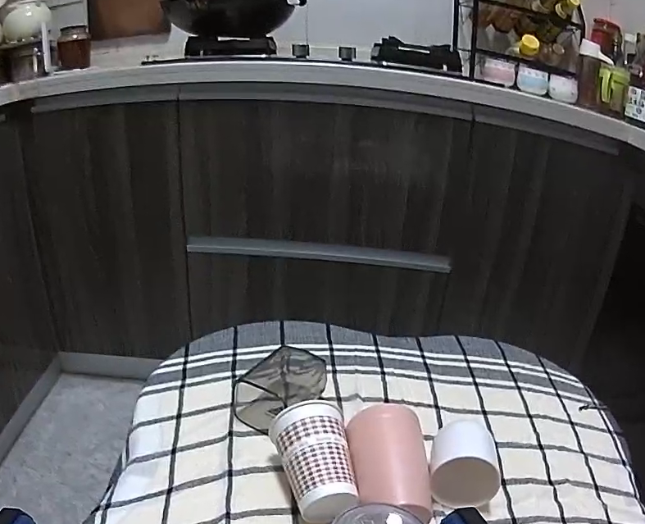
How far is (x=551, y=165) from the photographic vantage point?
1.012 metres

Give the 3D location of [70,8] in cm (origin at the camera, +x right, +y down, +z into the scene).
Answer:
(-75.4, -87.6, 135.6)

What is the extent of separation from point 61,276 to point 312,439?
0.975 m

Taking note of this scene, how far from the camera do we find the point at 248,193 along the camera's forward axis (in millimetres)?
1063

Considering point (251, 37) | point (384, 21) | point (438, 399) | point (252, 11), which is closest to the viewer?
point (438, 399)

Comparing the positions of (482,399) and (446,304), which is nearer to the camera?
(482,399)

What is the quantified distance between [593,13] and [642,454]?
120.7 cm

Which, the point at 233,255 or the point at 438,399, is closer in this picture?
the point at 438,399

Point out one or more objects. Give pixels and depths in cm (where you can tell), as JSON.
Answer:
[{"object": "dark smoked glass", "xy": [279, 381]}, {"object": "wok", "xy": [232, 0], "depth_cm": 103.8}, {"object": "red-dotted white cup", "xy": [317, 460], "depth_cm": 40.0}, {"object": "spice rack", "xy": [522, 21], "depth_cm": 125.8}, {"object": "pink cup", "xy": [389, 463], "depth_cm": 40.0}]

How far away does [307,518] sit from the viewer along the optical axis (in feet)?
1.267

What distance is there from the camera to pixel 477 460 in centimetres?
40.4

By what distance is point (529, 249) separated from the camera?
1091 mm

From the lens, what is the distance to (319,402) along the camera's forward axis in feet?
1.462

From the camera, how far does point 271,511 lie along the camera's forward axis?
404mm

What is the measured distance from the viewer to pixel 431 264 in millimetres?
1117

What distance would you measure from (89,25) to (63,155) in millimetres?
669

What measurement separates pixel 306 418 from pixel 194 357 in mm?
232

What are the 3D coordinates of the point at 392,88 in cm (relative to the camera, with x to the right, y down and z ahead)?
(14.4, -34.5, 95.3)
